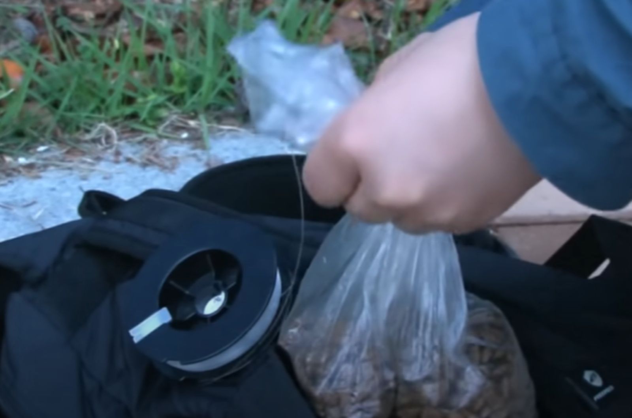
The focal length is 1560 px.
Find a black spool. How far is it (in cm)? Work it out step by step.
Position in the image: (206, 300)
Opposite edges: (144, 353), (271, 244)
Size in pixels = √((271 − 144)² + (353 − 244)²) = 167 px
Real size ≈ 9.5 cm
Depth = focal length × real size / size in pixels = 1560 × 9.5 / 167 = 88.7 cm
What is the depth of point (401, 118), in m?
0.655
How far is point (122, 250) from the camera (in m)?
0.929
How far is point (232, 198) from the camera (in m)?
1.063
